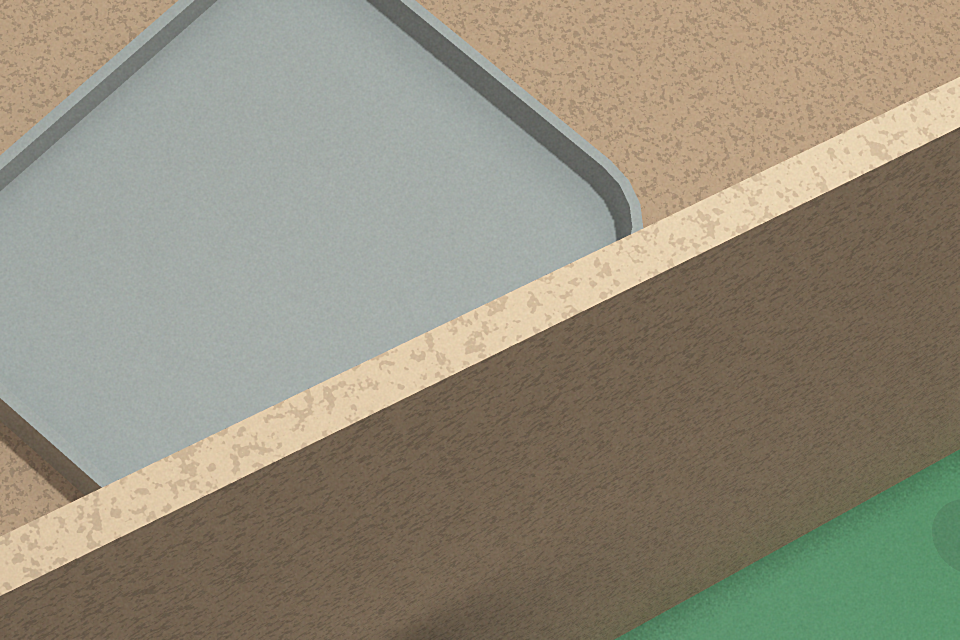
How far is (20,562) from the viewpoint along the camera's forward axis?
0.22 metres

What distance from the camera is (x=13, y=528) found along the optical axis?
44.6cm

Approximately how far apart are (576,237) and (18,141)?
0.382 feet

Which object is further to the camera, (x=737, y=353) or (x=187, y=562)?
(x=737, y=353)

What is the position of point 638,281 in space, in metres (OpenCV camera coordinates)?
(0.017, -0.004, 0.245)

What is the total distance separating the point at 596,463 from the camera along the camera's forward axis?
31.0 centimetres

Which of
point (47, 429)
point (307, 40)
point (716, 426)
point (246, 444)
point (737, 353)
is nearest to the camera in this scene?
point (246, 444)

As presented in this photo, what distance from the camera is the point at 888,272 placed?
1.000 feet

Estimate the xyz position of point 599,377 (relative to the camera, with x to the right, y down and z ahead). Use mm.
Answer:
(14, 7, 270)

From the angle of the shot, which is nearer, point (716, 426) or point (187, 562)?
point (187, 562)

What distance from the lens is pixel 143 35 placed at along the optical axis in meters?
0.48

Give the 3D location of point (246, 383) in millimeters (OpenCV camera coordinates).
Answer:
(-46, 13, 464)

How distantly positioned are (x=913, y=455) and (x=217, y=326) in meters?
0.14

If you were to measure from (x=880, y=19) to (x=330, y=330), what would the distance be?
152 mm

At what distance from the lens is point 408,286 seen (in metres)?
0.48

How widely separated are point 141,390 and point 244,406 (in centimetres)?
2.0

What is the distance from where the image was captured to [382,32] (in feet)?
1.65

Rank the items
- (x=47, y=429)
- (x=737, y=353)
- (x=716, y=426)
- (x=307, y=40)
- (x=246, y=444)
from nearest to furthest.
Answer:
1. (x=246, y=444)
2. (x=737, y=353)
3. (x=716, y=426)
4. (x=47, y=429)
5. (x=307, y=40)

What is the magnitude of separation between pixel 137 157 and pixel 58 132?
0.055 feet

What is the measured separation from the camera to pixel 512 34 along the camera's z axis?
0.51 meters

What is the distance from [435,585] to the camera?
1.059 ft

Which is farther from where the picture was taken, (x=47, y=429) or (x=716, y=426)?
(x=47, y=429)

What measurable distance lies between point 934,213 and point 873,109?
0.771 ft
